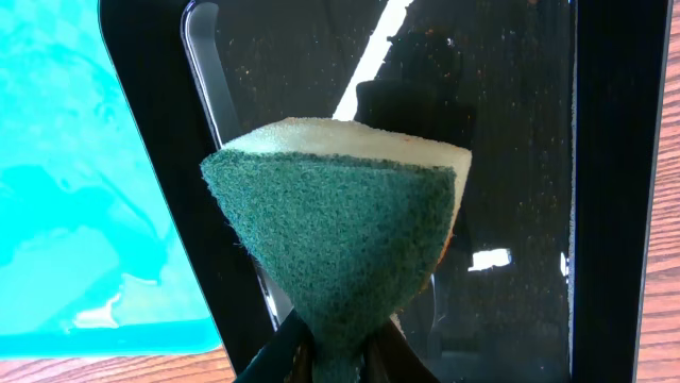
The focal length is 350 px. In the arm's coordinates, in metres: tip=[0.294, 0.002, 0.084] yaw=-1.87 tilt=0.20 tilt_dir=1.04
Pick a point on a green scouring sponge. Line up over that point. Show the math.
Green scouring sponge: at (338, 192)
Where the gripper would land: (336, 316)
Gap right in the picture ≈ 0.004 m
Gap up in the picture ≈ 0.042 m
Picture right, in the arm's axes = (cos(yaw), sin(yaw)) = (cos(-1.87), sin(-1.87)) = (-0.295, -0.956)
Picture up, in the arm's axes = (-sin(yaw), cos(yaw)) = (0.956, -0.295)
Move = gap right × picture right + gap up × picture up = 0.004 × (-0.295, -0.956) + 0.042 × (0.956, -0.295) = (0.039, -0.016) m
Goal = tip + move = (0.294, 0.002) + (0.039, -0.016) = (0.333, -0.014) m
Distance to move = √(0.039² + (-0.016)²) = 0.042 m
Lined up to begin with (within 0.02 m)? 0.042 ≥ 0.02, so no
